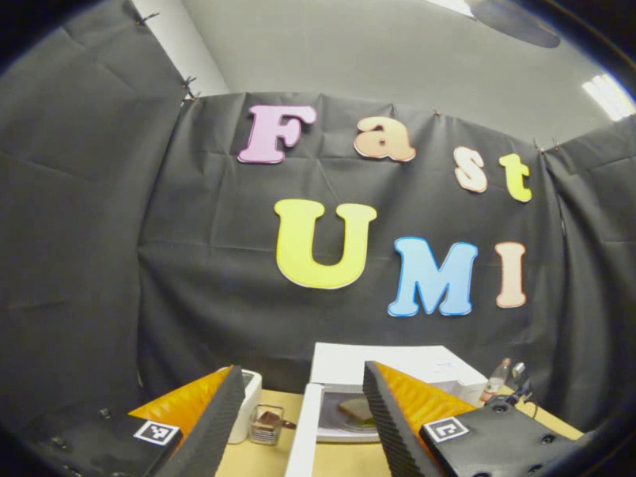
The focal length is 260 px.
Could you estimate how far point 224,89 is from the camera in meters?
2.276

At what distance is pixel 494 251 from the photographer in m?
0.890

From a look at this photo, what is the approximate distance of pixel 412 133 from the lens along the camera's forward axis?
100.5cm

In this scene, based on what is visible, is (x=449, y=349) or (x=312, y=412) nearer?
(x=312, y=412)

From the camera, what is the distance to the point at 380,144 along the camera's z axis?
995 millimetres

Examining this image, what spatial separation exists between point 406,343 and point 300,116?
3.769ft

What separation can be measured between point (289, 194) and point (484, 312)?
3.119 feet

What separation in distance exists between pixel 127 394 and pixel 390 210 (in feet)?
4.189

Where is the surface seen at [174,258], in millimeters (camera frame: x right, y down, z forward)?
(-499, 72, 778)

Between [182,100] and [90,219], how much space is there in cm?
81.3

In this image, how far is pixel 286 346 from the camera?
0.766m

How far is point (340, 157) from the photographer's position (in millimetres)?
968

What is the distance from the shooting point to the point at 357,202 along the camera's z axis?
0.922 metres

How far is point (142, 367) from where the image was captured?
681 mm

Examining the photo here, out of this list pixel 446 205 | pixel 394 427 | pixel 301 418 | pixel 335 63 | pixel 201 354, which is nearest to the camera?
pixel 394 427

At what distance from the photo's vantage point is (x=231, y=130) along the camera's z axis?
3.119 feet

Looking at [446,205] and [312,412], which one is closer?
[312,412]

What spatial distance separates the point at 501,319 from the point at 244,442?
1.079 meters

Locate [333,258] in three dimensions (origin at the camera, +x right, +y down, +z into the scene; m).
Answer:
(0.054, 0.078, 0.878)

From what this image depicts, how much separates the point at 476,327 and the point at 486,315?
0.070 meters

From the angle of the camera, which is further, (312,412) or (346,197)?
(346,197)

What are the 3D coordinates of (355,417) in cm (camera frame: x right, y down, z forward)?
(11.9, 56.9, 54.1)

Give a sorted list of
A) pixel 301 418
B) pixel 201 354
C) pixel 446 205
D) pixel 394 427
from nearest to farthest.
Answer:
pixel 394 427 < pixel 301 418 < pixel 201 354 < pixel 446 205
